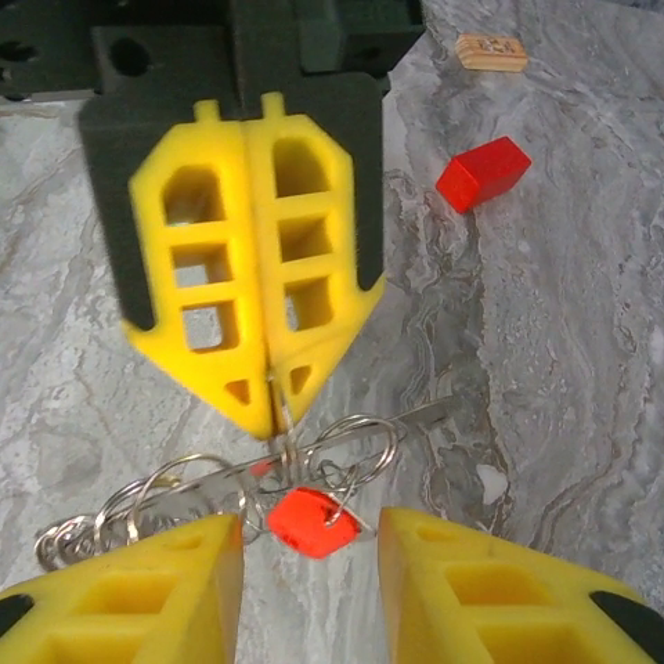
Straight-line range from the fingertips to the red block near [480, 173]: 0.33 m.
